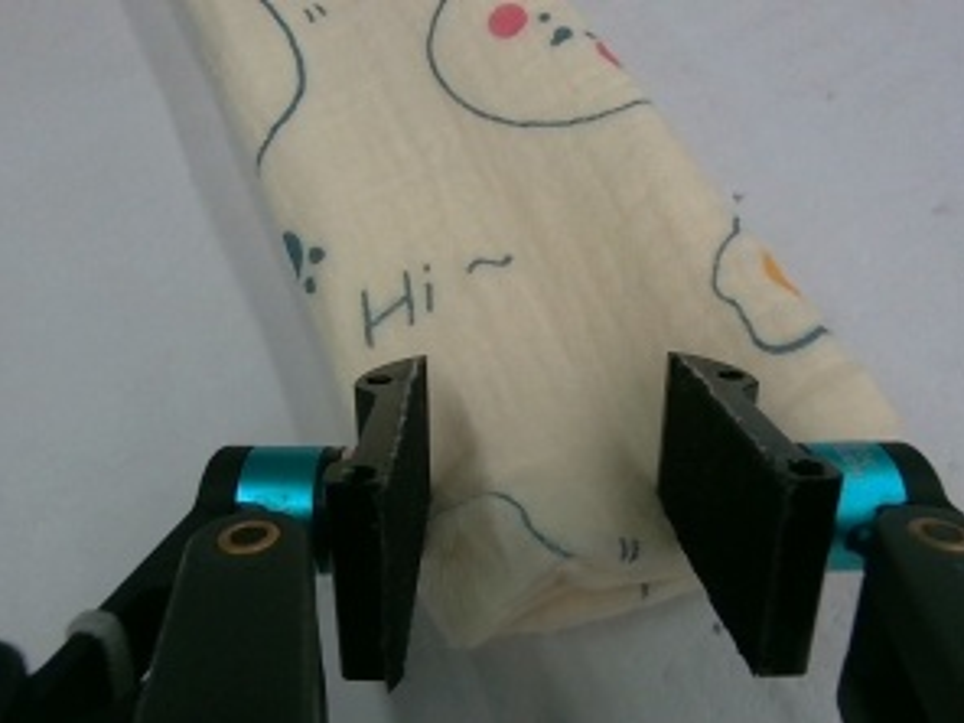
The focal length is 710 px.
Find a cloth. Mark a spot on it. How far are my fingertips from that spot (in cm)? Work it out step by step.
Where the fingertips would meet: at (530, 431), depth ≈ 11.2 cm
Cloth: at (516, 242), depth ≈ 12.3 cm
Ahead = object depth − fingertip depth = 12.3 − 11.2 = 1.1 cm
Right of the fingertips ≈ -0.2 cm
Down from the fingertips ≈ -3.2 cm
Distance = √(ahead² + right² + down²) = √(1.1² + (-0.2)² + (-3.2)²) = 3.4 cm
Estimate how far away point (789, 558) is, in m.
0.067
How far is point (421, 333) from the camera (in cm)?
11.4
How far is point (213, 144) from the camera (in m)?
0.158
